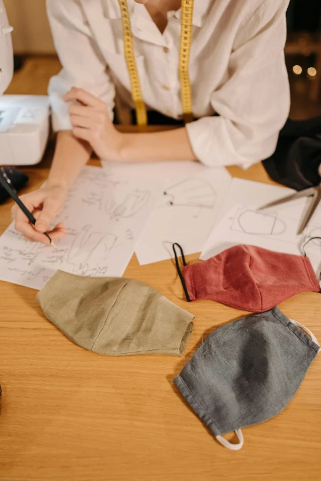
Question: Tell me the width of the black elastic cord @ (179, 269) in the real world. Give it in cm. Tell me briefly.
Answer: Maybe 1.4 centimetres.

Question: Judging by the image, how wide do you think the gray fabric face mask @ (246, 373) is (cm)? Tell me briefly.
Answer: 16.6 centimetres, roughly.

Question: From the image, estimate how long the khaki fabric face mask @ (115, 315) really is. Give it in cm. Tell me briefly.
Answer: About 20.2 centimetres.

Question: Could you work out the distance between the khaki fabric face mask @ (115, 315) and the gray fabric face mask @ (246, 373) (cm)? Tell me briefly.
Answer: Close to 17.8 centimetres.

